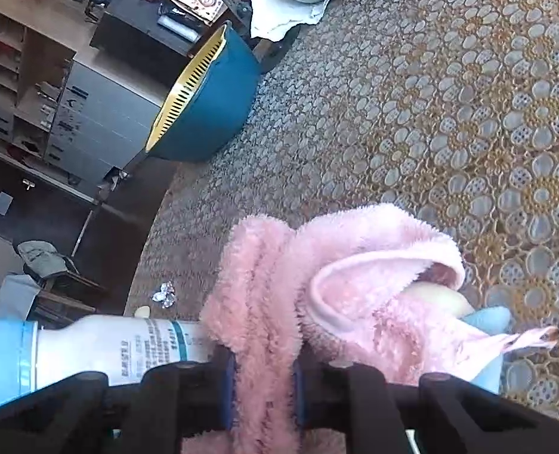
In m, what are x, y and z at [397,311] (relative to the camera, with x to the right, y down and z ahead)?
(0.036, 0.025, 0.130)

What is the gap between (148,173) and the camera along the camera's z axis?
337.9cm

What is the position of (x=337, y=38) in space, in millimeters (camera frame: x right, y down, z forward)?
(57, -183, 403)

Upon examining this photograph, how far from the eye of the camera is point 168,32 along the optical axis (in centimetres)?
232.2

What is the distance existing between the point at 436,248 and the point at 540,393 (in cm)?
6.6

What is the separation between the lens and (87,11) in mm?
2414

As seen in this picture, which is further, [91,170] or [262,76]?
[91,170]

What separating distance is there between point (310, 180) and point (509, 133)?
0.529ft

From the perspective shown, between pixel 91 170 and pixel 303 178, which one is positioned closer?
pixel 303 178

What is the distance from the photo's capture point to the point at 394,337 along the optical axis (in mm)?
125

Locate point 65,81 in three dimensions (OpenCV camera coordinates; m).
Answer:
(-1.616, -1.122, 2.979)

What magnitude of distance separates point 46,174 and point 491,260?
5375 millimetres

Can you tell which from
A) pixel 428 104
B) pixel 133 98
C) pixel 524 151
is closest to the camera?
pixel 524 151

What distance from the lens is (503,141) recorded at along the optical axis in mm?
190

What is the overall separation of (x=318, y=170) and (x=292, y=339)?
0.713ft

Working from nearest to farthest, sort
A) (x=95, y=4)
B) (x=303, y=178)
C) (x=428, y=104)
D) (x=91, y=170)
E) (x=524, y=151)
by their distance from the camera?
(x=524, y=151) < (x=428, y=104) < (x=303, y=178) < (x=95, y=4) < (x=91, y=170)

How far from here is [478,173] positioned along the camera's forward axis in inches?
7.74

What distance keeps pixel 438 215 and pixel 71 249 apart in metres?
5.047

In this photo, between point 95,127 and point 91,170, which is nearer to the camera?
point 95,127

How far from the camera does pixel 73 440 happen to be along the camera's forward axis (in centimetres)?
6.3

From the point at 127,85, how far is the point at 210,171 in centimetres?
267.3

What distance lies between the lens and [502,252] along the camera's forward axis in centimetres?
16.8

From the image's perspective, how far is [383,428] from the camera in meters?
0.068
